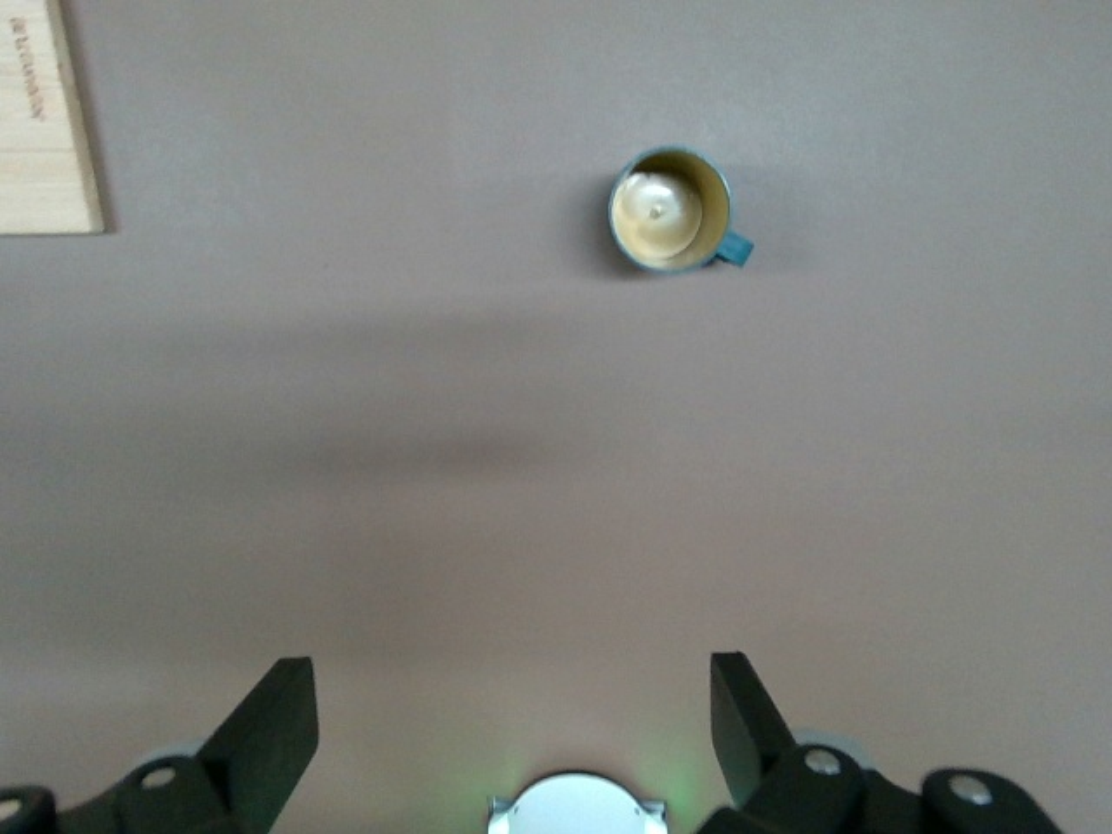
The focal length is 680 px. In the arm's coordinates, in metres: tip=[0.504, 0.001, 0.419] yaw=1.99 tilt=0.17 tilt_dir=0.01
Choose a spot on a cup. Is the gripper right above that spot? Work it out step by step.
Cup: at (669, 198)
Going straight down, the gripper lands at: (576, 355)
Offset right in the picture ≈ 0.075 m
Offset up in the picture ≈ 0.125 m
Picture right, in the arm's axes = (cos(yaw), sin(yaw)) = (cos(1.99), sin(1.99)) = (-0.407, 0.913)
Picture up, in the arm's axes = (-sin(yaw), cos(yaw)) = (-0.913, -0.407)
Move = offset right × picture right + offset up × picture up = 0.075 × (-0.407, 0.913) + 0.125 × (-0.913, -0.407) = (-0.145, 0.018) m
Goal = tip + move = (0.504, 0.001) + (-0.145, 0.018) = (0.359, 0.019) m
Length of the move = √((-0.145)² + 0.018²) = 0.146 m
Lined up (within 0.02 m)? 0.146 ≥ 0.02, so no
